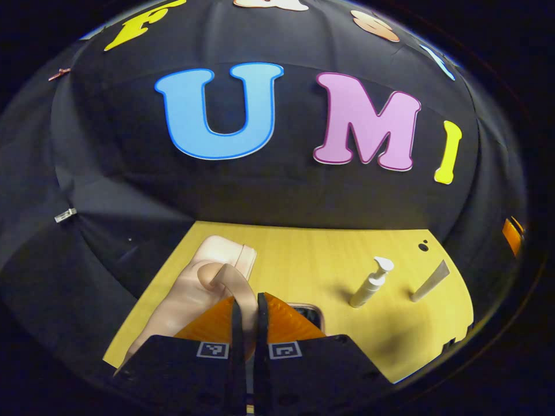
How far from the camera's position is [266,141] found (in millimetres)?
460

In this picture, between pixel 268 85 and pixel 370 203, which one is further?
pixel 370 203

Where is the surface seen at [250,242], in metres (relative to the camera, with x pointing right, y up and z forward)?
(-0.093, -0.138, 0.624)

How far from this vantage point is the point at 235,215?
63.3cm

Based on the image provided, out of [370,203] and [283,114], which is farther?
[370,203]

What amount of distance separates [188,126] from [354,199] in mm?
559

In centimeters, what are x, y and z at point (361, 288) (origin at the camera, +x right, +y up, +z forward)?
(21.8, -22.3, 38.9)

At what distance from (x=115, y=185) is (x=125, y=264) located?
1.263 ft

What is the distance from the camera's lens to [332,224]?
2.112ft

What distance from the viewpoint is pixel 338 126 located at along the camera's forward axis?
0.430 meters

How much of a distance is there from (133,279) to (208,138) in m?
0.744

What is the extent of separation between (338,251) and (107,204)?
86.7 cm

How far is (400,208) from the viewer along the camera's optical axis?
1.955 feet

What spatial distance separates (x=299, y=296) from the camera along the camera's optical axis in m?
0.448

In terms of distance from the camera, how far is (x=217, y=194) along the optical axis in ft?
1.877

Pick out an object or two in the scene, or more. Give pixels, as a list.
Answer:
- peach suitcase (205, 277)
- suitcase handle (228, 283)

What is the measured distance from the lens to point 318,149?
0.472m
